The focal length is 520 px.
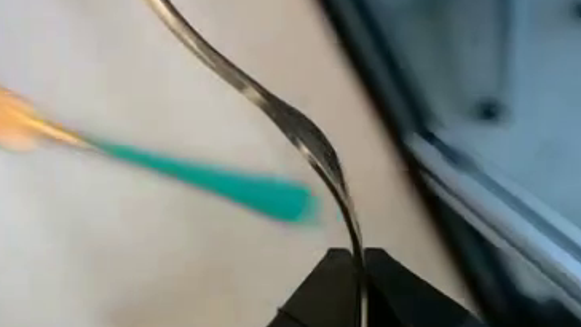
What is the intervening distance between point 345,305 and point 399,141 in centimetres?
16.7

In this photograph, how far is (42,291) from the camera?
19.1cm

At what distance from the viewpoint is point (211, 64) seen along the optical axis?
0.216 meters

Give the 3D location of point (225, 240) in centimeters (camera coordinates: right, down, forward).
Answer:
(-2.6, 3.1, 21.1)

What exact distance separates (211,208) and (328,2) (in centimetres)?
10.4

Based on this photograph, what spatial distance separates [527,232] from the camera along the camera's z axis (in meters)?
0.193

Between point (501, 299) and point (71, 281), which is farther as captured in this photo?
point (501, 299)

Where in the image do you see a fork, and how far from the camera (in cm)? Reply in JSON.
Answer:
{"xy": [80, 141], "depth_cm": 19.9}

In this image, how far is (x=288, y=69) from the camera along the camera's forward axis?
225 millimetres

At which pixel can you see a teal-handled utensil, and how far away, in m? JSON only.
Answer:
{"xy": [240, 67], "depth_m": 0.219}

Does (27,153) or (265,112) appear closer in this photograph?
(27,153)

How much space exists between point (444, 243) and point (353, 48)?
98mm

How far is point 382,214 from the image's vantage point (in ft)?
0.753

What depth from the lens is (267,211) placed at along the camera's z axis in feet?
0.708

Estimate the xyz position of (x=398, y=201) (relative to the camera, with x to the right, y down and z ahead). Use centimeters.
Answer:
(4.8, 1.7, 23.2)

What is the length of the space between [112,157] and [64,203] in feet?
0.082

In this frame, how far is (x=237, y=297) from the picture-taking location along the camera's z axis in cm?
20.9

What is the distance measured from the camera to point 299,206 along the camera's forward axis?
22.0cm
